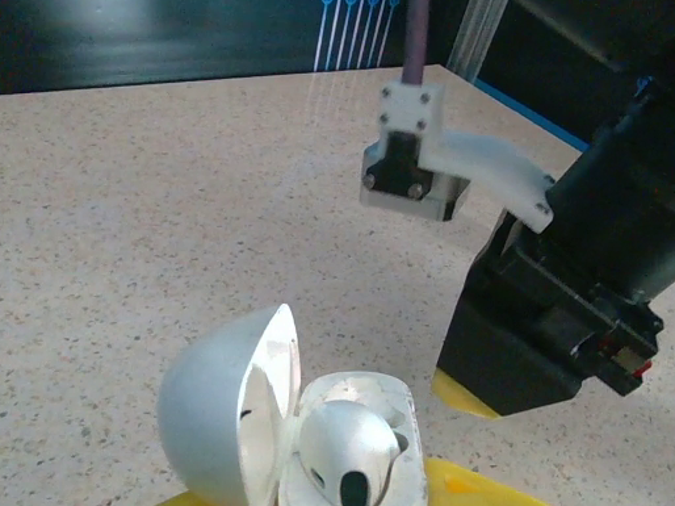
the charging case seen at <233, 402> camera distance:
0.06 metres
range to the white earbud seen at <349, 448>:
0.07 metres
